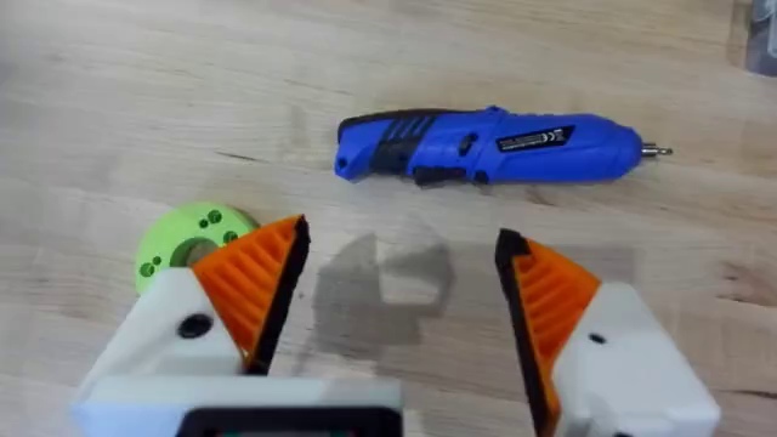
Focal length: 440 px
(1) Please estimate the real-world length of the blue screwdriver, taking its longest visible dimension.
A: 16.0 inches
B: 7.8 inches
Solution: B: 7.8 inches
(2) I'm curious how wide the blue screwdriver is.
A: 4.1 inches
B: 2.8 inches
C: 1.9 inches
D: 1.3 inches
Solution: C: 1.9 inches
(3) How much distance separates the camera from the green disc?
A: 12.1 inches
B: 20.5 inches
C: 35.0 inches
Solution: A: 12.1 inches
